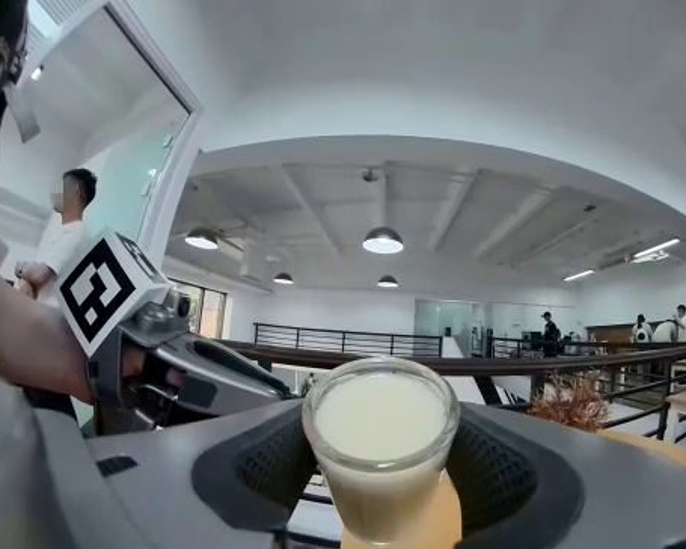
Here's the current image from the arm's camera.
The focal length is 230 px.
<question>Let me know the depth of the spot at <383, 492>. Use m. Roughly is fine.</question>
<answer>Close to 0.06 metres.</answer>
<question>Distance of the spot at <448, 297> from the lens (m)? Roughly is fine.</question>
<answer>The camera is 5.91 metres from the spot at <448, 297>.</answer>
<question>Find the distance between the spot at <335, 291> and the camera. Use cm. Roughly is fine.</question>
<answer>It's roughly 688 centimetres from the lens.</answer>
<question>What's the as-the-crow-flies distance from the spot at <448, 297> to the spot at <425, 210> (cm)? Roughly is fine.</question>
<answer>It's about 281 centimetres.</answer>
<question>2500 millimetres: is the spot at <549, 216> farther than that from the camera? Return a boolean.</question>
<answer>true</answer>
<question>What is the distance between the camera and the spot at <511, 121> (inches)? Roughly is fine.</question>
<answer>It's roughly 41 inches from the lens.</answer>
